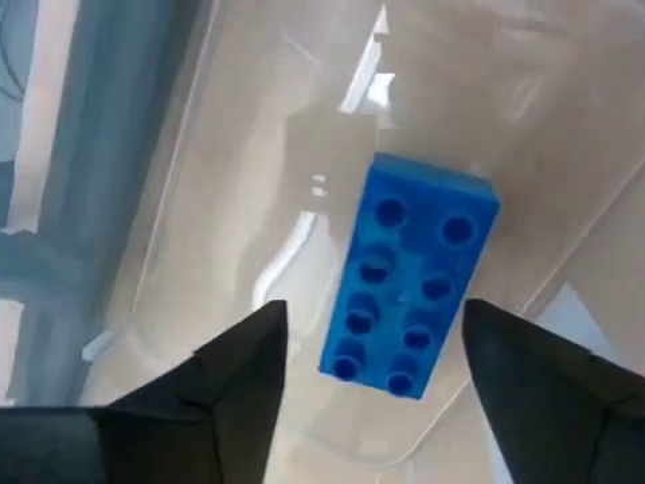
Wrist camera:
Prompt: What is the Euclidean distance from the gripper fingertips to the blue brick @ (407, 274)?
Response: It measures 1.4 centimeters.

